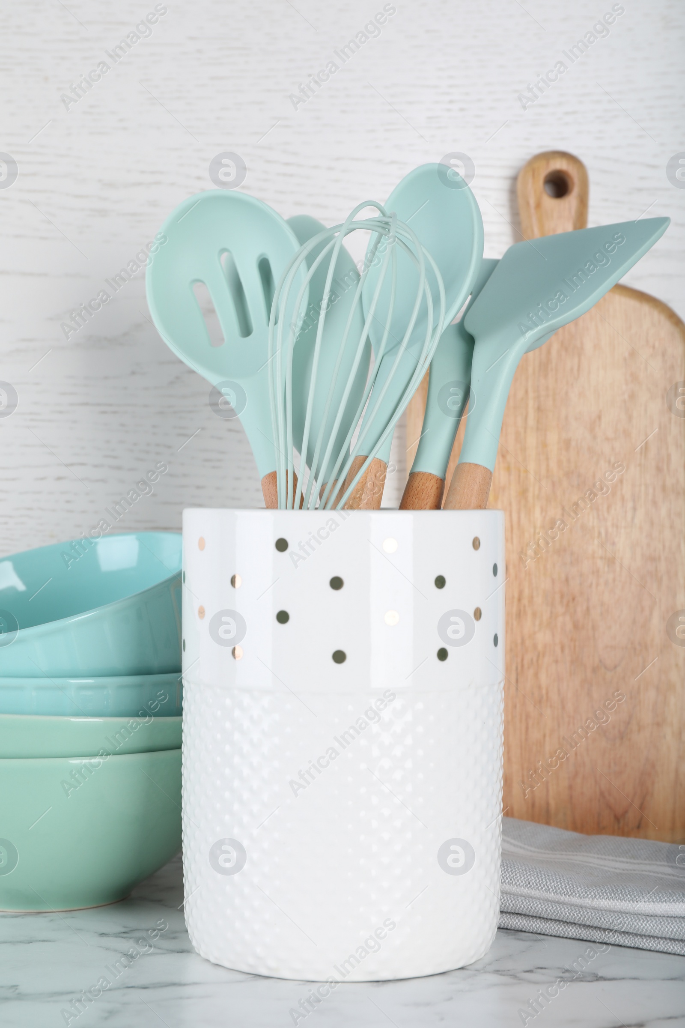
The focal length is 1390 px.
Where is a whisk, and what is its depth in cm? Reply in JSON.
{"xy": [345, 358], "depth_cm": 55.5}
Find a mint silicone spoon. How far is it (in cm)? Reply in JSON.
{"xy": [457, 270], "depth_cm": 53.1}
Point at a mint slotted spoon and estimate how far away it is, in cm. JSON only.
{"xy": [238, 303], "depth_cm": 56.7}
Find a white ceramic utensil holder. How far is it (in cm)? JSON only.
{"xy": [343, 740], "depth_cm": 47.4}
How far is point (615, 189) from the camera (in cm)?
68.3
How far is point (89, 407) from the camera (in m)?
0.685
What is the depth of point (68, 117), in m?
0.688
